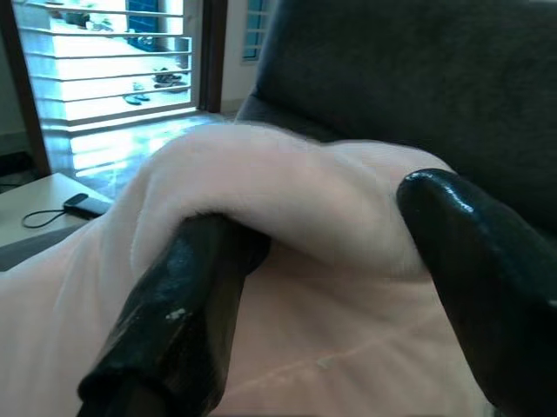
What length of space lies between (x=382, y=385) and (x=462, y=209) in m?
0.073

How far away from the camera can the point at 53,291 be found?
0.125 m

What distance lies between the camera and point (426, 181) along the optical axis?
8.3 cm

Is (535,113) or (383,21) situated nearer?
(535,113)

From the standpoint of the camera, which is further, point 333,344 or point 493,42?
point 493,42

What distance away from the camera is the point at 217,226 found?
0.068m

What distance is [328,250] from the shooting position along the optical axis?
7.8cm

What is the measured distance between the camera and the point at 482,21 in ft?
1.235

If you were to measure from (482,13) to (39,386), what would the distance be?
47.9 cm

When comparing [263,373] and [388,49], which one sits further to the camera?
[388,49]

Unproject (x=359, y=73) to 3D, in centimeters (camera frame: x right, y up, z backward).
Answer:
(10.3, 16.7, -44.9)

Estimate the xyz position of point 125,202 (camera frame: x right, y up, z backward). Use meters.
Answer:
(-0.041, 0.000, -0.093)

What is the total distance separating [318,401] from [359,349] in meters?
0.021

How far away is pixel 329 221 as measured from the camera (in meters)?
0.075

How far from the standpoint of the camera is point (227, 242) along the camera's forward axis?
2.64 inches

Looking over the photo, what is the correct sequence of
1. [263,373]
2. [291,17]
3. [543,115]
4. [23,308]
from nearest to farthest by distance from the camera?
[263,373] < [23,308] < [543,115] < [291,17]

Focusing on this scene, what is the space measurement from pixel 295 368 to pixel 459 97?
1.251 feet

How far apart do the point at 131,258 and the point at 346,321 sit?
2.67 inches

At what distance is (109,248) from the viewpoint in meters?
0.104

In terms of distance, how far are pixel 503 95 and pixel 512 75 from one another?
0.81 inches

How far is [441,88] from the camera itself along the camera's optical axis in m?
0.397

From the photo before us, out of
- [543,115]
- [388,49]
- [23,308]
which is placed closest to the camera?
[23,308]

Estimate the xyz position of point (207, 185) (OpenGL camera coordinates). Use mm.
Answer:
(-15, 4, -72)
